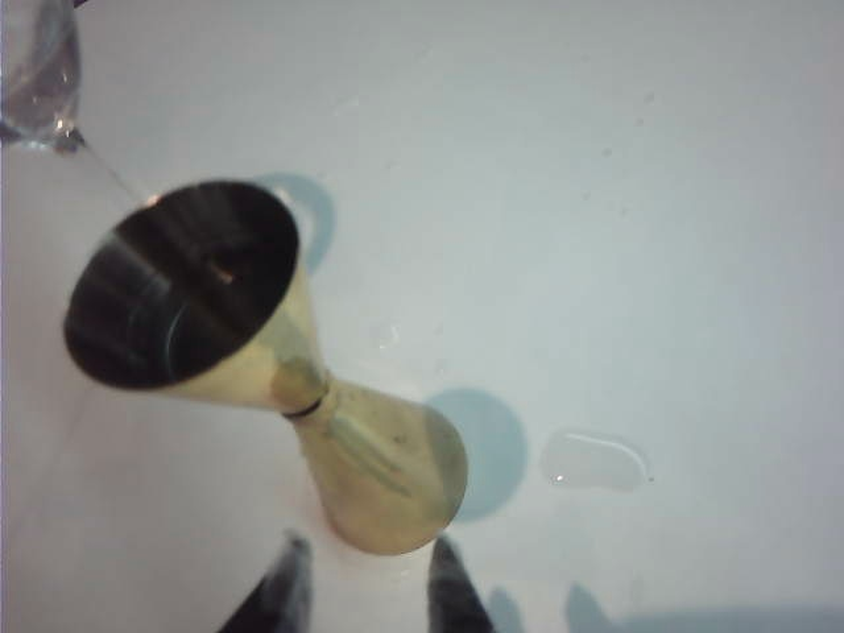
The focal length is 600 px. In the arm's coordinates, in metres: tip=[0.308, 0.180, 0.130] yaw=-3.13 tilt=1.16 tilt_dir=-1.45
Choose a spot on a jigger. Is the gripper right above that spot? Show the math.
Jigger: at (191, 303)
Where the gripper would land: (476, 630)
Error right in the image ~ -0.037 m
Error up in the image ~ 0.044 m
Image right, in the arm's axes = (cos(yaw), sin(yaw)) = (cos(-3.13), sin(-3.13)) = (-1.000, -0.012)
Image up, in the arm's axes = (-sin(yaw), cos(yaw)) = (0.012, -1.000)
Move = error right * image right + error up * image up = -0.037 * (-1.000, -0.012) + 0.044 * (0.012, -1.000) = (0.038, -0.044) m
Target = tip + move = (0.308, 0.180) + (0.038, -0.044) = (0.346, 0.136) m
Length of the move = sqrt(0.038**2 + (-0.044)**2) = 0.058 m
Lined up (within 0.02 m)? 0.058 >= 0.02, so no
